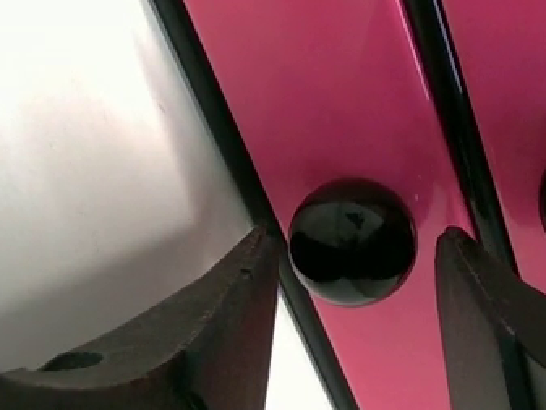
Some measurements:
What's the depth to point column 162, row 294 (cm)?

About 14.6cm

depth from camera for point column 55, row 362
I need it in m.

About 0.080m

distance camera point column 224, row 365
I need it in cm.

About 9.1cm

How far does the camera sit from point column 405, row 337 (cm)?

About 17.7cm

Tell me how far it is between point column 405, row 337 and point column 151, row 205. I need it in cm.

About 7.9cm

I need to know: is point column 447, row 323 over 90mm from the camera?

Yes

